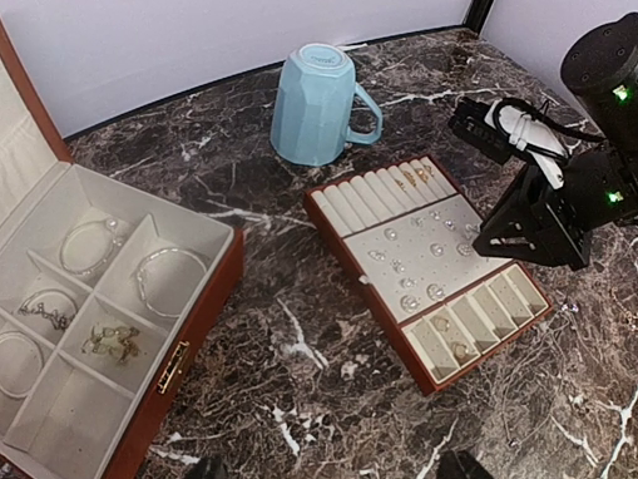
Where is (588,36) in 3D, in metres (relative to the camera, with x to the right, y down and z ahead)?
(0.168, -0.127, 0.212)

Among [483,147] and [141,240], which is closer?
[483,147]

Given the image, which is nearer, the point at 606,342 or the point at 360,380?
the point at 360,380

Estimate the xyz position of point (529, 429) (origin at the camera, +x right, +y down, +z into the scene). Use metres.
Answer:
(0.181, 0.163, 0.314)

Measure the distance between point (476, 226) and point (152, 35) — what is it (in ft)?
1.363

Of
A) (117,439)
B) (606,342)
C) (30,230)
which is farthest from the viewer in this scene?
(606,342)

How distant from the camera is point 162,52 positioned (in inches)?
18.23

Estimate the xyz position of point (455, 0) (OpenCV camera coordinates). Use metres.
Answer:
(0.263, -0.464, 0.718)

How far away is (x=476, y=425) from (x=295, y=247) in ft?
0.729

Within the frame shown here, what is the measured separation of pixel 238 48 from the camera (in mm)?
531

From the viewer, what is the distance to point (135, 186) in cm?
40.5

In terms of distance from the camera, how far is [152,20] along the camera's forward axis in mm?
421

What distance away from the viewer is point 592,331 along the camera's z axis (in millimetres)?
380

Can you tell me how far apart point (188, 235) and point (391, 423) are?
0.220 m

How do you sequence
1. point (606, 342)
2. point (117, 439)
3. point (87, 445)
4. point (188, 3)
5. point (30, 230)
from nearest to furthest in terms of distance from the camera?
point (117, 439), point (87, 445), point (30, 230), point (606, 342), point (188, 3)

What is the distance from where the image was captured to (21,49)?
0.340 metres

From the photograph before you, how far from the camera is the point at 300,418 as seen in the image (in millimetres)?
302

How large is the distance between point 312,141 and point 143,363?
260mm

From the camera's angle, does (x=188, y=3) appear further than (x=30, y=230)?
Yes

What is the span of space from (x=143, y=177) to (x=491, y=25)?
2.474ft

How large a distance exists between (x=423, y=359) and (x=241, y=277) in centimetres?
16.5

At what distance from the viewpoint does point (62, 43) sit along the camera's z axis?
0.368 meters

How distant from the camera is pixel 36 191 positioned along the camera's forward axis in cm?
31.1
